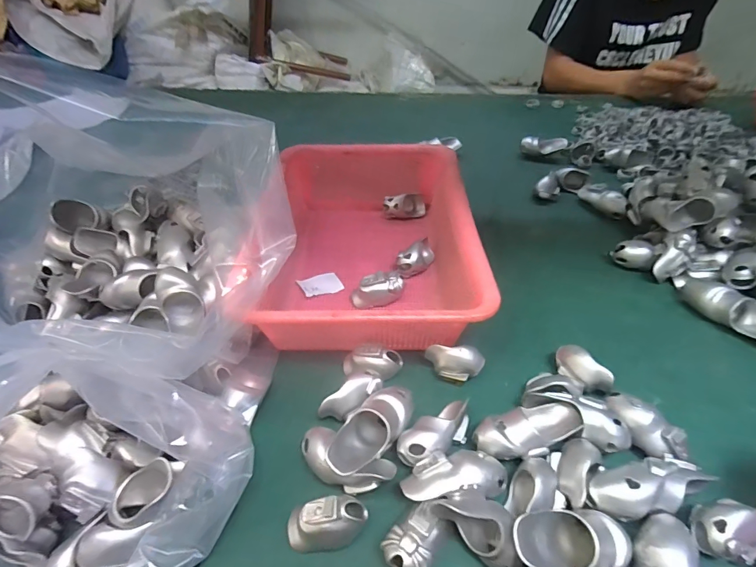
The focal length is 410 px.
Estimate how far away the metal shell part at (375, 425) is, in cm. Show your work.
Opposite edges: (407, 390), (334, 471)
Real size ≈ 9.5 cm
Size in pixels = √((407 − 334)² + (471 − 390)²) = 109 px
Depth = focal length × real size ÷ size in pixels = 410 × 9.5 ÷ 109 = 35.7 cm
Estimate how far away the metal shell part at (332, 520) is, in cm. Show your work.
Opposite edges: (287, 522), (366, 522)
Real size ≈ 5.8 cm
Size in pixels = 366 − 287 = 79 px
Depth = focal length × real size ÷ size in pixels = 410 × 5.8 ÷ 79 = 30.1 cm
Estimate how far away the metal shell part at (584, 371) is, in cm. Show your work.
Opposite edges: (555, 351), (613, 389)
Real size ≈ 6.9 cm
Size in pixels = √((613 − 555)² + (389 − 351)²) = 69 px
Depth = focal length × real size ÷ size in pixels = 410 × 6.9 ÷ 69 = 41.0 cm
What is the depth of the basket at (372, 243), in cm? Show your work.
Opposite edges: (252, 311), (499, 309)
Real size ≈ 31.3 cm
Size in pixels = √((499 − 252)² + (311 − 309)²) = 247 px
Depth = focal length × real size ÷ size in pixels = 410 × 31.3 ÷ 247 = 52.0 cm
